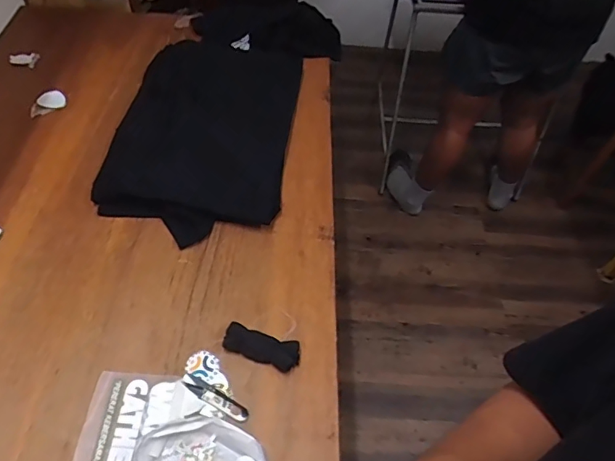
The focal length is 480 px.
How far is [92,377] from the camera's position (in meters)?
0.786

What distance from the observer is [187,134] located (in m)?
0.910

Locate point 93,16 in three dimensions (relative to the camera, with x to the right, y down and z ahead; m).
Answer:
(-0.617, -0.617, 1.396)

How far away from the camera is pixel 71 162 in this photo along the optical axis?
103.9 cm

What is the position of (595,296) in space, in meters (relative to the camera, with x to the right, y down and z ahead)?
(1.127, 0.259, 1.895)

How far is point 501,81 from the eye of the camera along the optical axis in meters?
1.615

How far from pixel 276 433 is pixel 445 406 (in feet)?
3.350

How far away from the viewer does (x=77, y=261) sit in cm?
92.2

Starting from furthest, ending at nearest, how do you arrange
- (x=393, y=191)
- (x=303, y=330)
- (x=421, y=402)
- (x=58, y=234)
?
(x=393, y=191) → (x=421, y=402) → (x=58, y=234) → (x=303, y=330)

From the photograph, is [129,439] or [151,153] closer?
[129,439]

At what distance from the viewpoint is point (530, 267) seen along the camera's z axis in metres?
1.975

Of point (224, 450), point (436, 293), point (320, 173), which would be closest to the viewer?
point (224, 450)

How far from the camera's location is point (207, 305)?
0.887m

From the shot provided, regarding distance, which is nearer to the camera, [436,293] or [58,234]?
[58,234]

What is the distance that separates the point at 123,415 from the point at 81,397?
0.074 metres

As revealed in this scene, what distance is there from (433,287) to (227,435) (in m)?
1.318

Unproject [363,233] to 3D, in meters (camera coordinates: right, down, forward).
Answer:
(0.233, 0.012, 2.026)

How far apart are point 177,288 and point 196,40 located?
736 millimetres

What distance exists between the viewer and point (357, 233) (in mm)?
2031

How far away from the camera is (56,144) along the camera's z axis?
3.475 ft

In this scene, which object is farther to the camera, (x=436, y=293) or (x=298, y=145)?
(x=436, y=293)

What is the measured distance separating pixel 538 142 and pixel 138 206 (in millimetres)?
1840

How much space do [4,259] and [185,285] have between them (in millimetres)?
346
